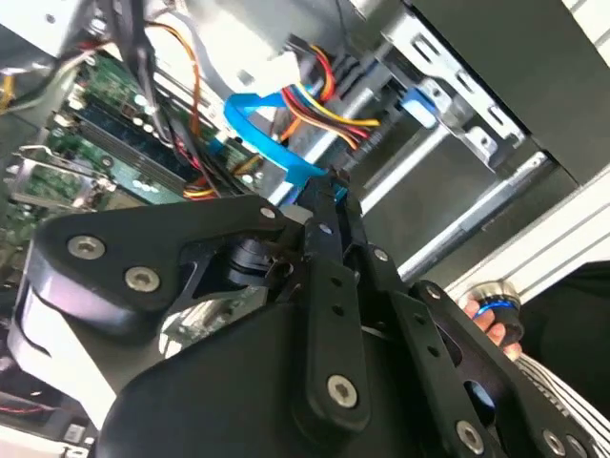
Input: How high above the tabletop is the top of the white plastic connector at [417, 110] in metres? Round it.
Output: Roughly 0.16 m
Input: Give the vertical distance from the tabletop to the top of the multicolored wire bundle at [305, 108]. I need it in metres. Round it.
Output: Roughly 0.16 m
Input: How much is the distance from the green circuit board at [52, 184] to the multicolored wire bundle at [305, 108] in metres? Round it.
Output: Roughly 0.28 m
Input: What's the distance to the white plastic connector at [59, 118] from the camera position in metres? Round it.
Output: Roughly 0.29 m
